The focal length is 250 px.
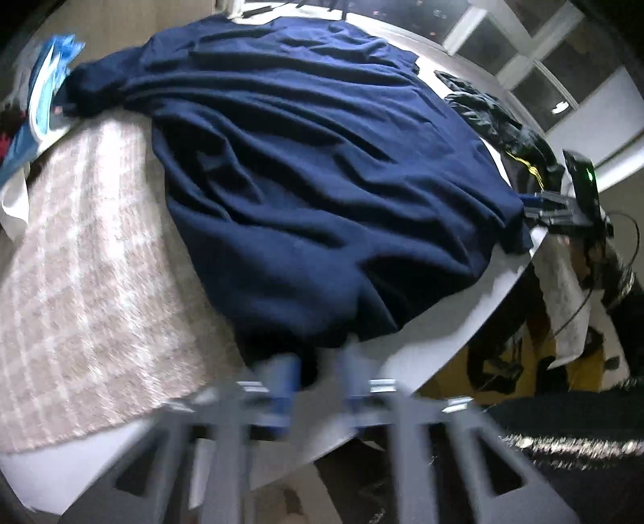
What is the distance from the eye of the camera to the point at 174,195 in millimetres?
150

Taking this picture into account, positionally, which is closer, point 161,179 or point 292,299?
point 292,299

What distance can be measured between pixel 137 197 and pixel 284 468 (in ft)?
0.879

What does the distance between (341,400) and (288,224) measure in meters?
0.142

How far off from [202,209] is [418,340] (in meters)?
0.214

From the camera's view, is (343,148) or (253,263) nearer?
(253,263)

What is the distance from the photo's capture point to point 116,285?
0.495 ft

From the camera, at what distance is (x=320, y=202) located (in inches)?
6.52

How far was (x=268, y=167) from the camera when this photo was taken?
16.6 centimetres

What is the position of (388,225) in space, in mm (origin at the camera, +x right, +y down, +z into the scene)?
(49, -32, 170)

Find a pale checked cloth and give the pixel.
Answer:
(81,242)

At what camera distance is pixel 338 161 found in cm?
18.1

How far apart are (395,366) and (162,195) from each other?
0.262 metres

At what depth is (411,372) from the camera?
20.5 centimetres

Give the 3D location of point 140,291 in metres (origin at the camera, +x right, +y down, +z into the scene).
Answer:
(-0.141, 0.016, 0.157)

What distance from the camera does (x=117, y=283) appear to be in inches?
5.96

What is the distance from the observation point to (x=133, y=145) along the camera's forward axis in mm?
187
